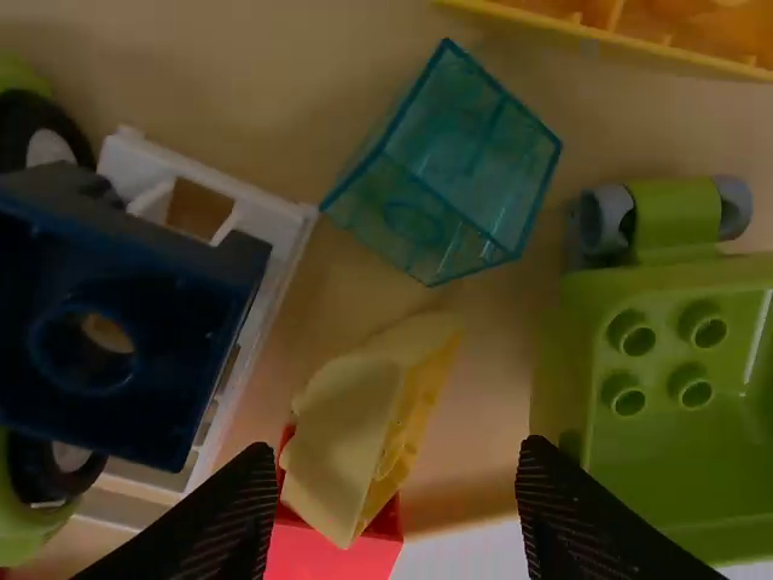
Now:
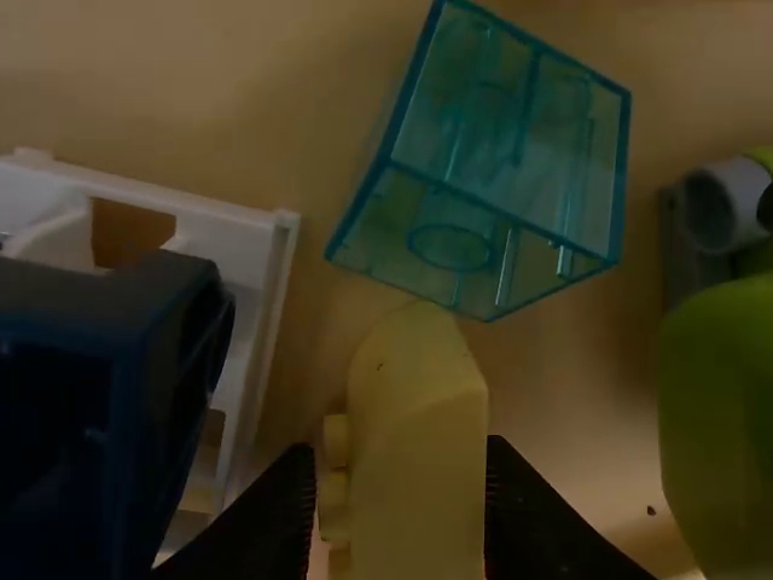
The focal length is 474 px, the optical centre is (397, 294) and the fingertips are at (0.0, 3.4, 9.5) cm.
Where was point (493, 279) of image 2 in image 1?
[438, 256]
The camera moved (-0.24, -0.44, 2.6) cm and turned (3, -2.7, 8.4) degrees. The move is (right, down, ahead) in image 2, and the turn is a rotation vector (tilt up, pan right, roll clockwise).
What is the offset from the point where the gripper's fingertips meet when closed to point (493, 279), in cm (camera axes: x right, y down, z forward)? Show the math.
Match in image 1: (438, 256)
Lens distortion: small
Corrected for the turn = (438, 256) rotated by (-3, 2.7, -8.4) degrees = (456, 273)
Disparity in x = 456 - 493 = -37 px
Pixels from centre = 456 - 397 = 59 px
Depth = (focal length * move right - pixels from centre * move ahead) / disparity = (474 * (-0.24) - 59 * 2.6) / (-37) = (-113.76 - 153.4) / (-37) = -267.16 / (-37) = 7.2 cm
Right of the camera = (x - centre x) * depth / focal length = (493 - 397) * 7.2 / 474 = 1.5 cm
Down from the camera = (y - centre y) * depth / focal length = (279 - 294) * 7.2 / 474 = -0.2 cm
Offset = (right, down, depth) - fingertips = (1.5, -0.2, 7.2) - (0.0, 3.4, 9.5) = (1.5, -3.6, -2.3) cm
Between the fingers? no
